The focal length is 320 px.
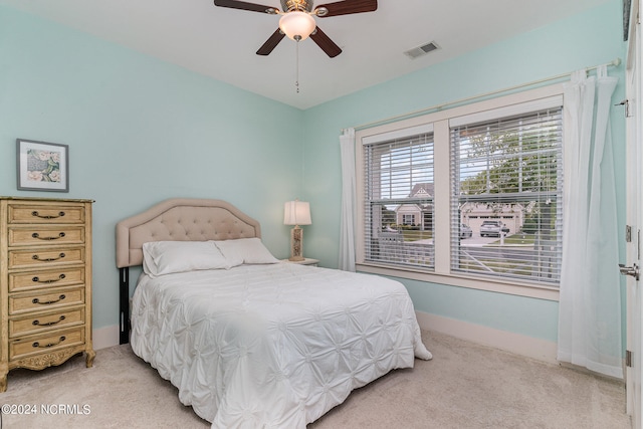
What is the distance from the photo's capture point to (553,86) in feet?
8.68

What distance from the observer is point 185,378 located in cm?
197

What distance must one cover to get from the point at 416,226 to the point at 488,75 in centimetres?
164

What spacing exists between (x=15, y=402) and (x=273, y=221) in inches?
115

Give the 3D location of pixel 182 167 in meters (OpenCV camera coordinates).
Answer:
(-1.53, -0.52, 3.53)

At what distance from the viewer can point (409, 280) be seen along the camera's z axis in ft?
11.8

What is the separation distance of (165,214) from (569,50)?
153 inches

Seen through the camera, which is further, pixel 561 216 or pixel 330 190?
pixel 330 190

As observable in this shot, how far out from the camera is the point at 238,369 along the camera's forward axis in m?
1.65

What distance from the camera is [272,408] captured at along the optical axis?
1596mm

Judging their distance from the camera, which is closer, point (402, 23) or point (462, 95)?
point (402, 23)

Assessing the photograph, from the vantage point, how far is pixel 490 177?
3041 millimetres

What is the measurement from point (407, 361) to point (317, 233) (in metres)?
2.44

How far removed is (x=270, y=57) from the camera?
10.7 feet

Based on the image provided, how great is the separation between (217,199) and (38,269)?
1.82 meters

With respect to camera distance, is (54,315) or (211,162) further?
(211,162)

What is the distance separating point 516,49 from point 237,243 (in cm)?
328

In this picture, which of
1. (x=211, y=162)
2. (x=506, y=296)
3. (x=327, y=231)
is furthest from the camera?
(x=327, y=231)

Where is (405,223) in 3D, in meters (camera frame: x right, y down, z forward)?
(0.97, 0.11, 3.74)

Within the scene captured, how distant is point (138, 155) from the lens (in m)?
3.20

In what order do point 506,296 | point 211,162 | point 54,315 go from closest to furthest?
1. point 54,315
2. point 506,296
3. point 211,162

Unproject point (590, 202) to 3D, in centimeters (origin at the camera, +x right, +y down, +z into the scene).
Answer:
(203, -9, 243)

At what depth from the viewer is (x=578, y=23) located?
101 inches
